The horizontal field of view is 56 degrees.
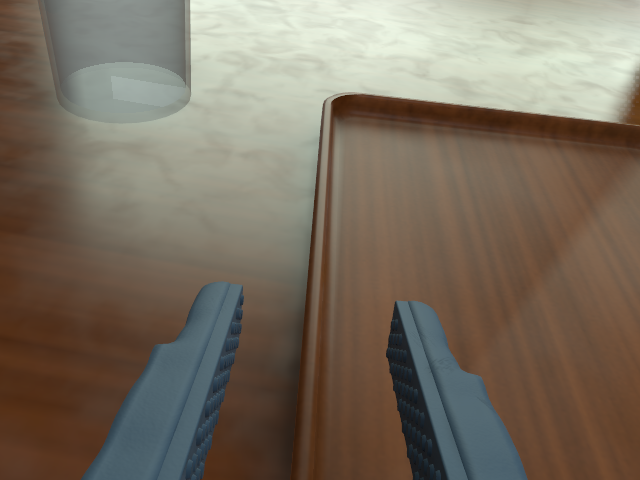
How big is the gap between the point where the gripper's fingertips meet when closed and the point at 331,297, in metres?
0.075

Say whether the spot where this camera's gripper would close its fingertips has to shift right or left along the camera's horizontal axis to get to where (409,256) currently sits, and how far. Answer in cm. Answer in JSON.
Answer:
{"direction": "right", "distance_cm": 4.1}

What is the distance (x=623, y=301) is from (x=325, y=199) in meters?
0.136

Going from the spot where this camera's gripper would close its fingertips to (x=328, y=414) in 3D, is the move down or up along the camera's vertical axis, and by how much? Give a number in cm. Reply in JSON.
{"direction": "down", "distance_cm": 3.5}

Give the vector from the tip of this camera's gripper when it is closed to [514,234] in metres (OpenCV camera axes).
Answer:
(0.094, -0.025, 0.123)

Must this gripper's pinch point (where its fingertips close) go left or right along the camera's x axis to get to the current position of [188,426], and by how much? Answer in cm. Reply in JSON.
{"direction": "left", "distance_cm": 2.1}

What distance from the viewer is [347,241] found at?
0.893 ft

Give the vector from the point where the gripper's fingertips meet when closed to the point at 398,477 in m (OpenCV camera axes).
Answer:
(0.025, 0.050, 0.016)

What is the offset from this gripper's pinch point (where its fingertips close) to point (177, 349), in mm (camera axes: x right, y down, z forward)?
(-28, 1, -42)

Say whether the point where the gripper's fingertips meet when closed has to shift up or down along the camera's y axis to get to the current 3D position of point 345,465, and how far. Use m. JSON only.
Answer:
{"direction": "down", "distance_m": 0.047}

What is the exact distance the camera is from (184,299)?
9.49 inches

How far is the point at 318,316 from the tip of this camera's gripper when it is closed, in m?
0.051

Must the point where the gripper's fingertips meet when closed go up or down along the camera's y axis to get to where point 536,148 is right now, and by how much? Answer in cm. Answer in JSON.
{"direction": "up", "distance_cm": 7.7}

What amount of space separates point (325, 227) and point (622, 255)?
5.65 inches

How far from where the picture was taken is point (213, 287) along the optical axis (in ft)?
0.517

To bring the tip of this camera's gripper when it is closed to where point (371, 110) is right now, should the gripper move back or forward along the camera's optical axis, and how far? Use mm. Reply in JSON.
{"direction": "forward", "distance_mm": 206}

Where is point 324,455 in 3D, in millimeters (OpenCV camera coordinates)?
(1, 66, 185)

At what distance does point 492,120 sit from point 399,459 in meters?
0.249

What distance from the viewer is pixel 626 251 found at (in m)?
0.289

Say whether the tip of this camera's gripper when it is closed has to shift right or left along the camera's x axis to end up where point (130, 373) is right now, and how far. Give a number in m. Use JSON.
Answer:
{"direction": "left", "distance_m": 0.065}
